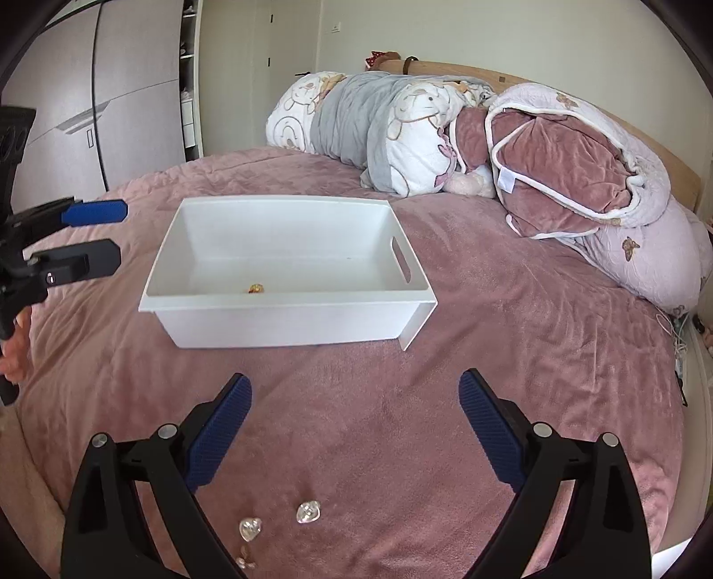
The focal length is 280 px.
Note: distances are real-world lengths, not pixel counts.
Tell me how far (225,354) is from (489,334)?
0.364 metres

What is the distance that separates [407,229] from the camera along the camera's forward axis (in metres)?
0.493

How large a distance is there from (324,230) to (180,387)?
27.9 centimetres

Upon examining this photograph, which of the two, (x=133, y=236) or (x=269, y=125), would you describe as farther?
(x=269, y=125)

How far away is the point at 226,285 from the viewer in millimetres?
348

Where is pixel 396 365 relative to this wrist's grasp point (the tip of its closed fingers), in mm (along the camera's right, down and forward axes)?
(48, 47, 192)

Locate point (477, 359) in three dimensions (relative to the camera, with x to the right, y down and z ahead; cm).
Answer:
(16.3, 8.5, 33.8)

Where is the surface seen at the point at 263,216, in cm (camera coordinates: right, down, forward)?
(-12.3, -10.7, 33.9)

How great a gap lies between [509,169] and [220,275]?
0.720 m

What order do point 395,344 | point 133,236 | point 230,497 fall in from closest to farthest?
point 230,497
point 395,344
point 133,236

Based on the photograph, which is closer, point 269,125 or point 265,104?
point 269,125

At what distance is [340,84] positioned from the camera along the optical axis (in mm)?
881

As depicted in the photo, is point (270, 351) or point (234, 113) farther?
point (234, 113)

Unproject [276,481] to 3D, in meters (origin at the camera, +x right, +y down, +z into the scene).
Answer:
(-0.074, 0.172, 0.205)

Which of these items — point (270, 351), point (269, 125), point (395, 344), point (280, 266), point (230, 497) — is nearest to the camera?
point (230, 497)

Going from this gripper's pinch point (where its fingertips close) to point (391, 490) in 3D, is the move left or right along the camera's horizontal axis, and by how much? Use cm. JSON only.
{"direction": "right", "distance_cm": 3.2}

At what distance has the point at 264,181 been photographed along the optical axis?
0.786m

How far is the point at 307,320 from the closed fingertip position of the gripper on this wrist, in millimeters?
151

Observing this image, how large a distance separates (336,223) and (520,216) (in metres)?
0.567

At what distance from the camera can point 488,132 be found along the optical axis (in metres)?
0.613

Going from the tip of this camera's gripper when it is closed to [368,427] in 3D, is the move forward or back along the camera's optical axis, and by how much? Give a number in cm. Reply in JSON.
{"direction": "forward", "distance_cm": 13.0}

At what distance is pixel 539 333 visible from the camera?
0.386 m

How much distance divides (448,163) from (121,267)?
2.583 ft

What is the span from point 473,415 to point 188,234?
38.1 centimetres

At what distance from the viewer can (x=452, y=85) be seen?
660 millimetres

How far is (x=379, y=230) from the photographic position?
396mm

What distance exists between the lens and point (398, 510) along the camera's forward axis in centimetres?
19.3
